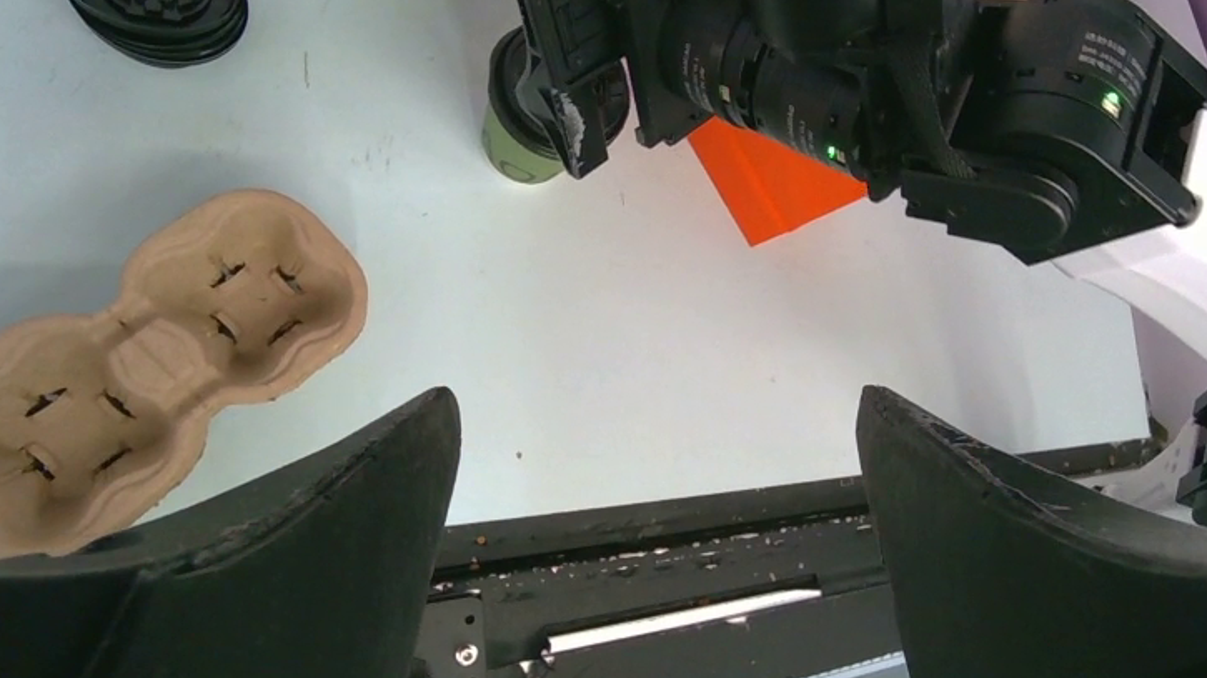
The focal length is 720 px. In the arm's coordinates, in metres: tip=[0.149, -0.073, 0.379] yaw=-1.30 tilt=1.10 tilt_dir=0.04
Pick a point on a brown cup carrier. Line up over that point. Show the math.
Brown cup carrier: at (89, 392)
Where the gripper would land: (437, 427)
Offset right in the image ≈ -0.187 m
Offset up in the image ≈ 0.019 m
Image right, in the arm's axes = (cos(yaw), sin(yaw)) = (cos(-1.30), sin(-1.30)) = (0.267, -0.964)
Image up, in the arm's axes = (-sin(yaw), cos(yaw)) = (0.964, 0.267)
Move = offset right * image right + offset up * image up = -0.187 * (0.267, -0.964) + 0.019 * (0.964, 0.267) = (-0.032, 0.185) m
Target = tip + move = (0.149, -0.073) + (-0.032, 0.185) = (0.117, 0.112) m
Length of the move = sqrt((-0.032)^2 + 0.185^2) = 0.188 m
Lined up already (within 0.02 m)? 0.188 >= 0.02, so no
